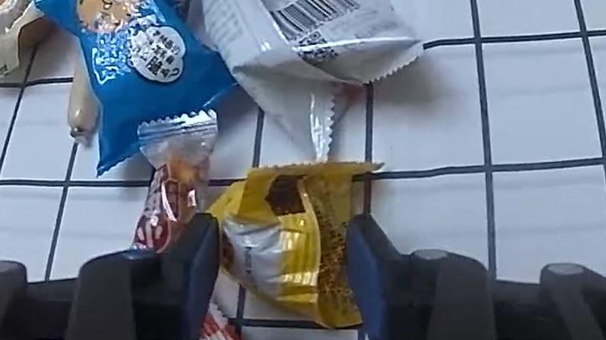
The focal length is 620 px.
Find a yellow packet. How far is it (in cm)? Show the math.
Position in the image: (283, 220)
Opposite edges: (280, 304), (296, 165)
Apparent size = sqrt((296 - 280)^2 + (304 - 165)^2) = 140 px
True size: about 3.5 cm
Depth = focal length * true size / apparent size = 620 * 3.5 / 140 = 15.5 cm
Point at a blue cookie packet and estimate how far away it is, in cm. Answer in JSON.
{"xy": [126, 7], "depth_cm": 20.6}
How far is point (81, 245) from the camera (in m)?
0.211
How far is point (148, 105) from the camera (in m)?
0.203
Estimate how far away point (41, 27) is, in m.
0.245
